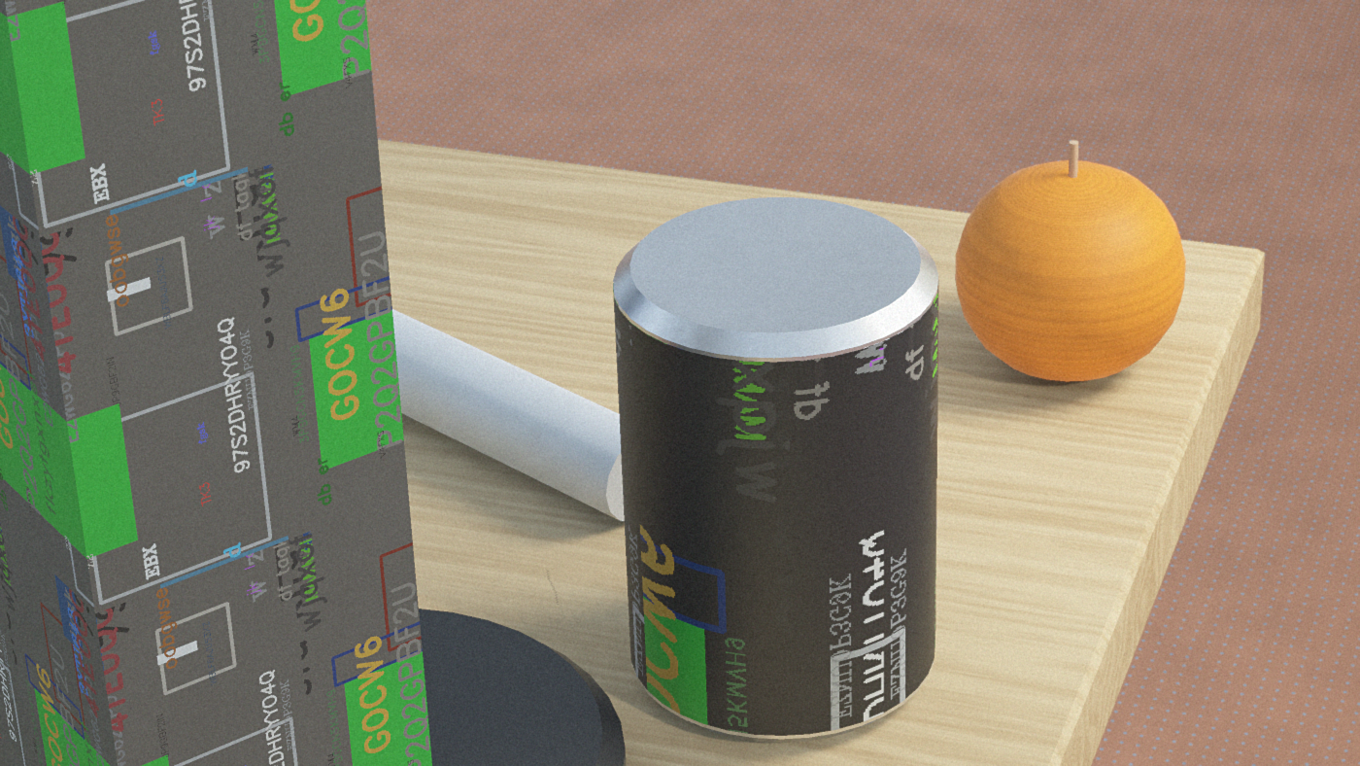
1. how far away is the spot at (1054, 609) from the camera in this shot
796 mm.
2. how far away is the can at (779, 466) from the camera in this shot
709 mm.
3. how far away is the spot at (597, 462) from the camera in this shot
825 mm.
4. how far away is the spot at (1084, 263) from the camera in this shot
857 mm.
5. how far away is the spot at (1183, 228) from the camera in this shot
2287 mm.
